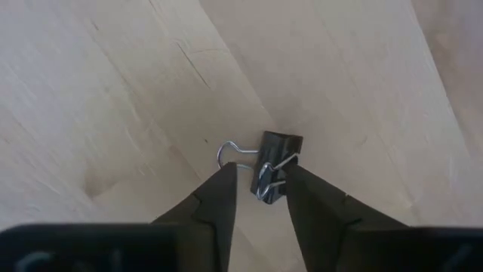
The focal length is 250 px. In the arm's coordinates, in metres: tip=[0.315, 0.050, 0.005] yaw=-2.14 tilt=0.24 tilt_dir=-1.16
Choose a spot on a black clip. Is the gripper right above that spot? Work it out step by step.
Black clip: at (274, 168)
Where the gripper would land: (258, 169)
Offset right in the image ≈ 0.008 m
Offset up in the image ≈ 0.001 m
Image right, in the arm's axes = (cos(yaw), sin(yaw)) = (cos(-2.14), sin(-2.14)) = (-0.539, -0.842)
Image up, in the arm's axes = (-sin(yaw), cos(yaw)) = (0.842, -0.539)
Move = offset right * image right + offset up * image up = 0.008 * (-0.539, -0.842) + 0.001 * (0.842, -0.539) = (-0.003, -0.007) m
New position = tip + move = (0.315, 0.050) + (-0.003, -0.007) = (0.312, 0.043) m
Length of the move = sqrt((-0.003)^2 + (-0.007)^2) = 0.008 m
Lined up (within 0.02 m)? 0.008 < 0.02, so yes
